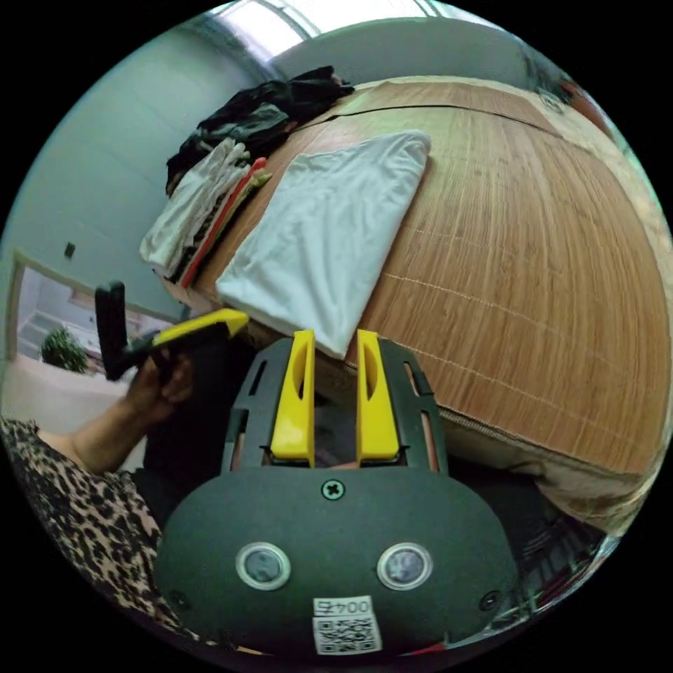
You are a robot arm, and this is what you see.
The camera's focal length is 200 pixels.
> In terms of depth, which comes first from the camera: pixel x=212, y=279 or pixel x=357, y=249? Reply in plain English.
Depth-wise, of pixel x=212, y=279 and pixel x=357, y=249, the nearer is pixel x=357, y=249.
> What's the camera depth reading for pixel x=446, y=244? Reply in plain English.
Along the camera's viewing axis, pixel x=446, y=244 is 21.2cm out.
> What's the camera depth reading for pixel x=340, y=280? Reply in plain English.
The depth of pixel x=340, y=280 is 25.3cm.
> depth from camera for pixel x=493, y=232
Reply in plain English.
The depth of pixel x=493, y=232 is 18.7cm.
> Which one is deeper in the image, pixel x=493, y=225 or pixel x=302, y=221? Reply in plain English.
As for pixel x=302, y=221 and pixel x=493, y=225, the farther away is pixel x=302, y=221.
